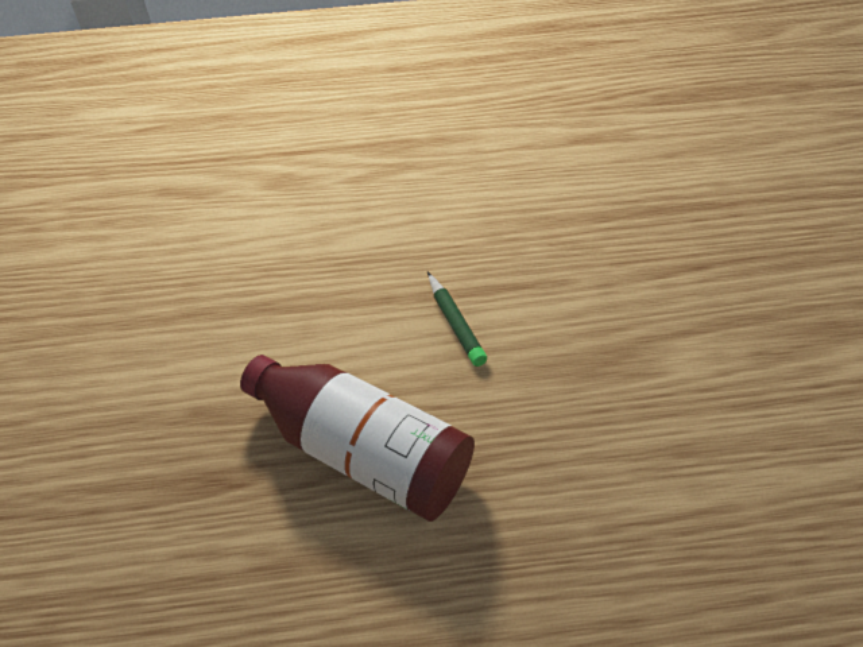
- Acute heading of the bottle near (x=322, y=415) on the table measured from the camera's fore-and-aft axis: 56 degrees
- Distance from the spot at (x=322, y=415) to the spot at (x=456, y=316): 6 inches
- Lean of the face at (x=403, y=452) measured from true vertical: 67 degrees
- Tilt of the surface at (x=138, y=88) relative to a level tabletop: 0 degrees
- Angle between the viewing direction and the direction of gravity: 39 degrees
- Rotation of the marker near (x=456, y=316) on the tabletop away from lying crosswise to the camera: 67 degrees
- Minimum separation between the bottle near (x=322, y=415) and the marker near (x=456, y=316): 3 inches
